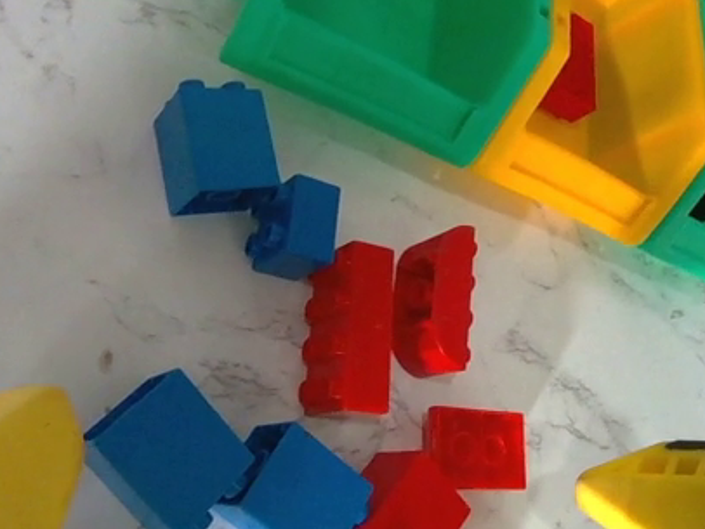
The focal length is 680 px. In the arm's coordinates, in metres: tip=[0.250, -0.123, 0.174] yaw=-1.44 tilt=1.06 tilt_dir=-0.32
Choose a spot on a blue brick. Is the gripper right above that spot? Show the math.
Blue brick: pixel (162, 450)
Spot straight below the gripper: (136, 453)
Error right in the image ~ 0.007 m
Error up in the image ~ 0.001 m
Image right, in the arm's axes = (cos(yaw), sin(yaw)) = (cos(-1.44), sin(-1.44)) = (0.130, -0.991)
Image up, in the arm's axes = (-sin(yaw), cos(yaw)) = (0.991, 0.130)
Move = error right * image right + error up * image up = 0.007 * (0.130, -0.991) + 0.001 * (0.991, 0.130) = (0.002, -0.007) m
Goal = tip + move = (0.250, -0.123) + (0.002, -0.007) = (0.252, -0.130) m
Length of the move = sqrt(0.002**2 + (-0.007)**2) = 0.007 m
Lined up (within 0.02 m)? 0.007 < 0.02, so yes
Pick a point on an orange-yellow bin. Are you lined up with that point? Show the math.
Orange-yellow bin: pixel (652, 111)
Spot straight below the gripper: (136, 453)
Error right in the image ~ 0.247 m
Error up in the image ~ 0.192 m
Image right, in the arm's axes = (cos(yaw), sin(yaw)) = (cos(-1.44), sin(-1.44)) = (0.130, -0.991)
Image up, in the arm's axes = (-sin(yaw), cos(yaw)) = (0.991, 0.130)
Move = error right * image right + error up * image up = 0.247 * (0.130, -0.991) + 0.192 * (0.991, 0.130) = (0.222, -0.220) m
Goal = tip + move = (0.250, -0.123) + (0.222, -0.220) = (0.472, -0.343) m
Length of the move = sqrt(0.222**2 + (-0.220)**2) = 0.313 m
Lined up (within 0.02 m)? 0.313 >= 0.02, so no
